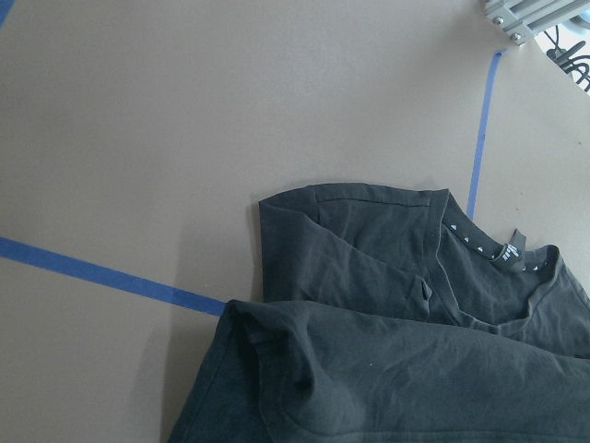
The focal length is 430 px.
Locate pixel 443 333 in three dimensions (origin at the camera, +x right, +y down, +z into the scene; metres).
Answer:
(0.122, 0.090, 0.352)

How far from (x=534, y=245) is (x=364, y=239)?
0.243 m

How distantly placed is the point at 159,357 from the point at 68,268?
7.4cm

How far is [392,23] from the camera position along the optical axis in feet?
1.284

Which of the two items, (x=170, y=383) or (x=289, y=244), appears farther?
(x=289, y=244)

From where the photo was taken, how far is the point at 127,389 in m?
0.248

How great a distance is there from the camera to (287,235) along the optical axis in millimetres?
300

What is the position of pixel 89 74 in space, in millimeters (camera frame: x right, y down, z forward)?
(-123, -89, 256)

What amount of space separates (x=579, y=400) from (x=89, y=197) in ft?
1.662

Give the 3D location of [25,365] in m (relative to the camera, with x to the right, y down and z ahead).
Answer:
(-0.142, 0.075, 0.225)

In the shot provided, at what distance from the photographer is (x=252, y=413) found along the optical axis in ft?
0.901

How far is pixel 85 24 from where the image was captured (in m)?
0.257

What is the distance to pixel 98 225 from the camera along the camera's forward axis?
0.819ft

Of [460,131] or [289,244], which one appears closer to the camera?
[289,244]

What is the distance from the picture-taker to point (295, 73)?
1.089 feet

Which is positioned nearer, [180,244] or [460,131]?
[180,244]

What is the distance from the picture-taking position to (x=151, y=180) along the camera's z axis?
0.879 ft

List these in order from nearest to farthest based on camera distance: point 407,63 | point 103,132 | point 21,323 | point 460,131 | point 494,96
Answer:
point 21,323 < point 103,132 < point 407,63 < point 460,131 < point 494,96

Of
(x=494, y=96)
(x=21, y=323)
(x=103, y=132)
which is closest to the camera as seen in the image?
(x=21, y=323)

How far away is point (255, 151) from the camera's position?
30.7 cm

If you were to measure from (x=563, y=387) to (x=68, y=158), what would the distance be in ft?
1.610

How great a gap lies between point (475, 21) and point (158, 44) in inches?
13.59

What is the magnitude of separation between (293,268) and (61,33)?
0.665 ft
